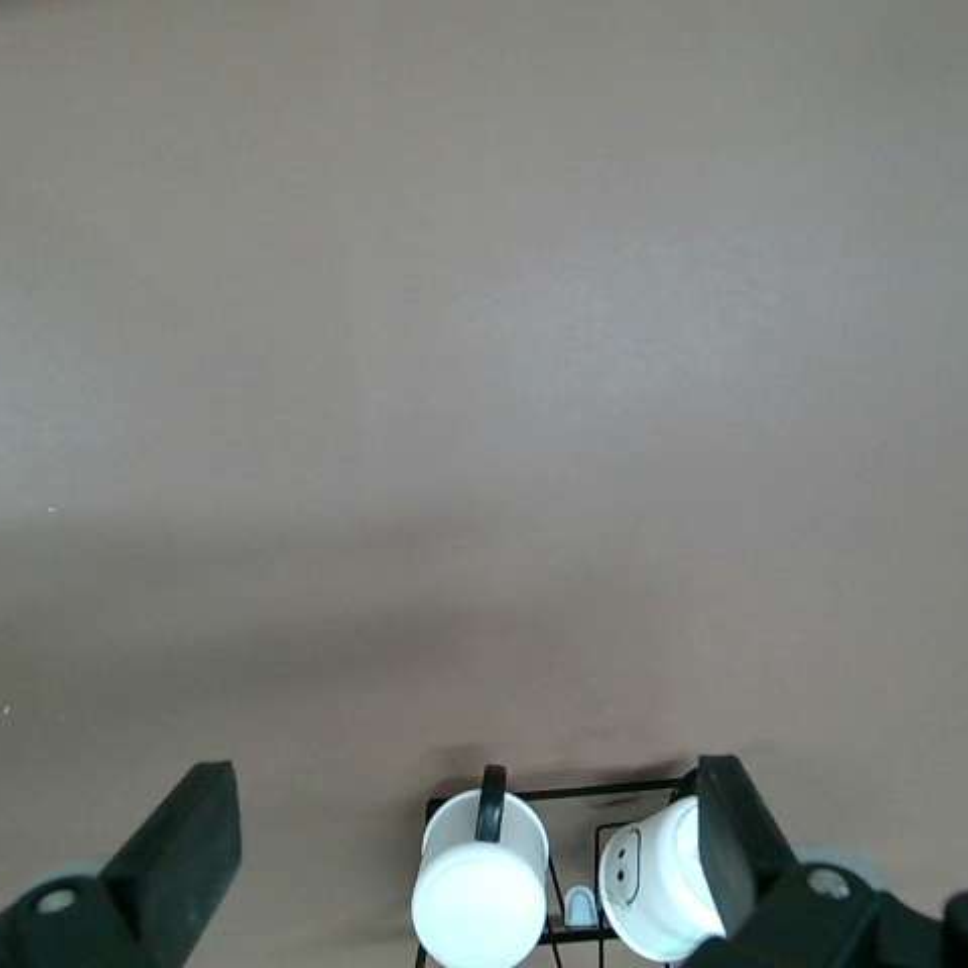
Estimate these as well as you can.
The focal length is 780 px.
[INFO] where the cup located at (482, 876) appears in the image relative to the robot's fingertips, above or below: below
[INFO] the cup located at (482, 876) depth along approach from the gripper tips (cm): 29
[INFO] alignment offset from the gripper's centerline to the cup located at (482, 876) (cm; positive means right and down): -1, 21
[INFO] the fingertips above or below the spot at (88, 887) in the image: above
